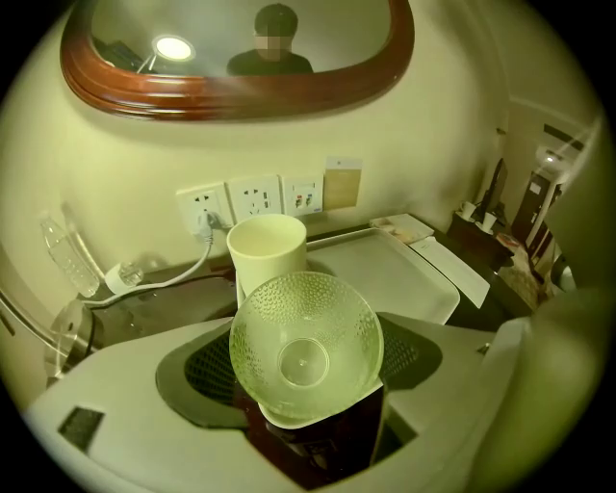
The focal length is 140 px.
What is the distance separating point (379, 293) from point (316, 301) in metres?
0.144

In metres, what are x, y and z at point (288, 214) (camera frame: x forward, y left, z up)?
(0.300, 0.035, 0.063)

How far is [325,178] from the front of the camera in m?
0.292

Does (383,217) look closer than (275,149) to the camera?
No

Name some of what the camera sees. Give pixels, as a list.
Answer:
- dimpled clear glass cup (306, 338)

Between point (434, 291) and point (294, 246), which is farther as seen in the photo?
point (434, 291)

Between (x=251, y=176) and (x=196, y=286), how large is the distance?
21.7 centimetres

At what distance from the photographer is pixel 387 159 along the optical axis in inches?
12.59

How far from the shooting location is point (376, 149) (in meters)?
0.294

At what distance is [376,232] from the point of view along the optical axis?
12.52 inches

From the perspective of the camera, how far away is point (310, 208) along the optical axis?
1.023ft

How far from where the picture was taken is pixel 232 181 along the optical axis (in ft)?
0.740

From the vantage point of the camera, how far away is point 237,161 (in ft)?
0.697

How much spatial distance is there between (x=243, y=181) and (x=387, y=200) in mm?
399

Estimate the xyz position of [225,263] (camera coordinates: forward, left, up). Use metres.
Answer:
(0.271, 0.160, -0.039)

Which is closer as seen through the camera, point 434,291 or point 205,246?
point 434,291

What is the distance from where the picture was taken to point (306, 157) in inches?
9.96

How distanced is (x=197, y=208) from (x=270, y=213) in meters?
0.137
